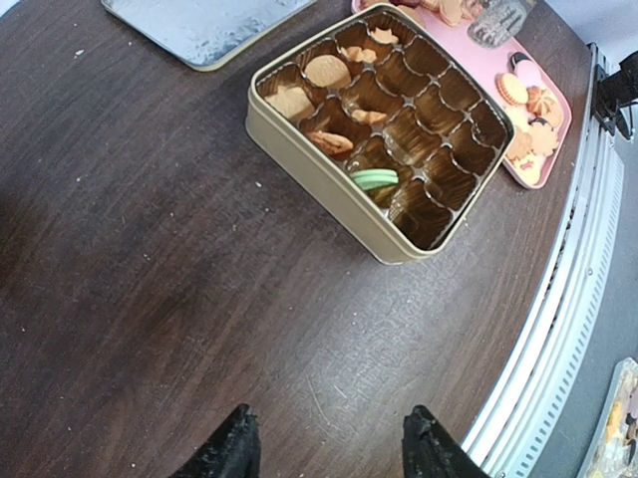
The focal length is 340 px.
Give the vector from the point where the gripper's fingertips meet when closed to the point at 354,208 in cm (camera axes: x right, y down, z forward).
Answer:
(1.8, -8.2, 14.1)

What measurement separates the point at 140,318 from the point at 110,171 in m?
0.118

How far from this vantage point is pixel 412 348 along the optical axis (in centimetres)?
26.9

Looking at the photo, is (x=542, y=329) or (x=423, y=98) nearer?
(x=423, y=98)

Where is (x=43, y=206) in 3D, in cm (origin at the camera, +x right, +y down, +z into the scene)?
(-23.2, -3.5, 20.5)

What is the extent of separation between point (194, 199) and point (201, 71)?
0.123 m

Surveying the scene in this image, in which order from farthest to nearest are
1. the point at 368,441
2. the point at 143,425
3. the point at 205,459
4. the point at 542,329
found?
the point at 542,329 > the point at 368,441 > the point at 143,425 > the point at 205,459

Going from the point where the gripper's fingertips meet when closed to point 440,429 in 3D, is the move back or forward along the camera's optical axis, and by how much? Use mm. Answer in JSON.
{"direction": "back", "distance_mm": 17}

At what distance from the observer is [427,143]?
0.831ft

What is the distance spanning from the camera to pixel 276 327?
0.243 metres

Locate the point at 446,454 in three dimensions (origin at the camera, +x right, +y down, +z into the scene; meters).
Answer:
(0.027, 0.047, 0.064)

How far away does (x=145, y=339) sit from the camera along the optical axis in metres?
0.215

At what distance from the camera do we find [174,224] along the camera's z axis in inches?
9.23

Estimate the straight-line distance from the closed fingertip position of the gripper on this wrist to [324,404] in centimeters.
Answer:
16.4

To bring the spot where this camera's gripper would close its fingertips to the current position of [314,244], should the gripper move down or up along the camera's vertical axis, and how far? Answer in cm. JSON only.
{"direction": "up", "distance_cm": 5.7}

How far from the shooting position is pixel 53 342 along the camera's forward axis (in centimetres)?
19.3

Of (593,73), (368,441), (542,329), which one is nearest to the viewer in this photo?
(368,441)

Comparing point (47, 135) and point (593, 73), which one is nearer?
point (47, 135)

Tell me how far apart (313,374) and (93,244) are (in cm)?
19.8

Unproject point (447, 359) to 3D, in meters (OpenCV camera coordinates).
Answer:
(0.107, 0.099, 0.277)

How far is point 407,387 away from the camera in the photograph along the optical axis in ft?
0.862

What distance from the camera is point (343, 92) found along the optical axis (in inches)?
9.44

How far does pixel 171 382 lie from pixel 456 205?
25.2 cm

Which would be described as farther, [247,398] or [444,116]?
[444,116]

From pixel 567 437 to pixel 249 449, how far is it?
1.422ft

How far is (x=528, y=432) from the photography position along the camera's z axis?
28.9 cm

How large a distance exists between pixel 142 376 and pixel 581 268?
0.488 metres
